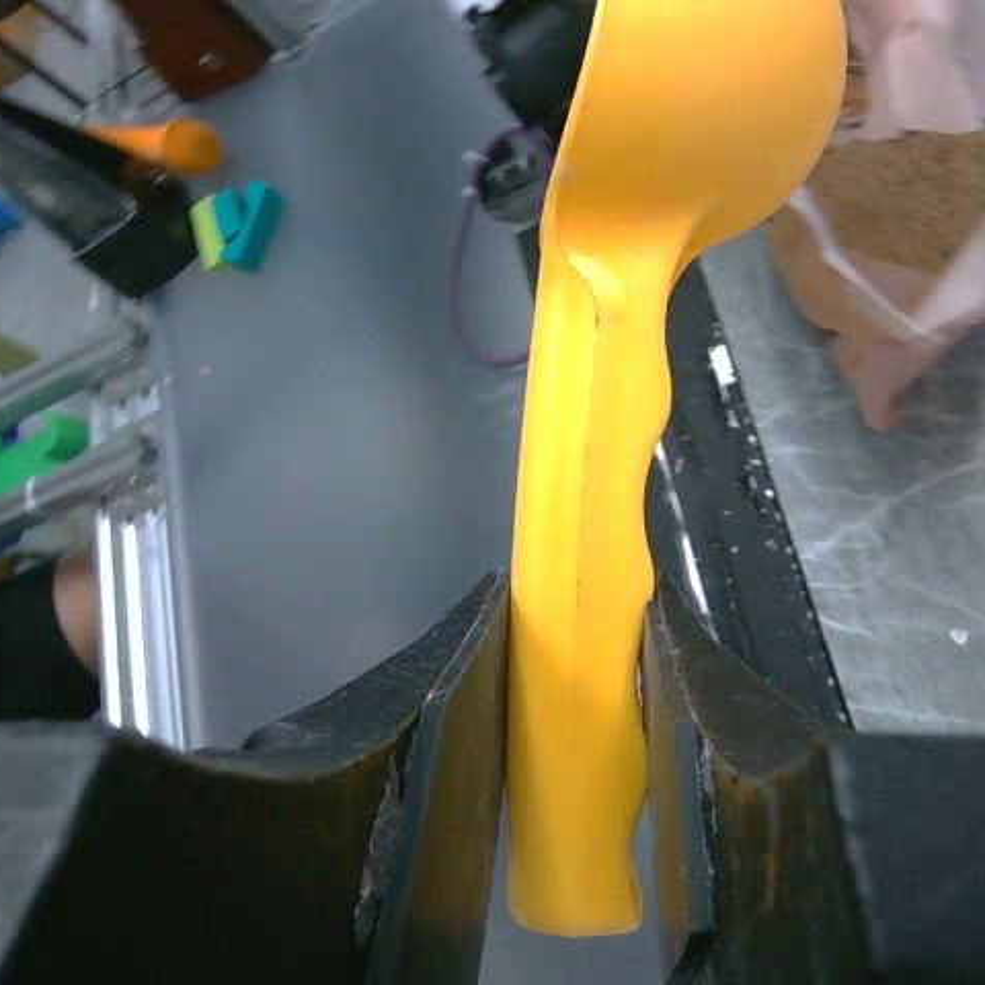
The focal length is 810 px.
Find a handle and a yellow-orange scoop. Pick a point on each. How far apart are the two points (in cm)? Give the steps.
Handle: at (600, 374), depth ≈ 12.4 cm
Yellow-orange scoop: at (704, 107), depth ≈ 11.6 cm
Gap in the image plane ≈ 4.1 cm
Depth gap = 12.4 − 11.6 = 0.8 cm
Straight-line distance = √(gap in the image plane² + depth gap²) = √(4.1² + 0.8²) = 4.2 cm
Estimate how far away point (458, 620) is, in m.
0.114
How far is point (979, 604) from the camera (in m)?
0.463
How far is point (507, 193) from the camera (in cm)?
63.7
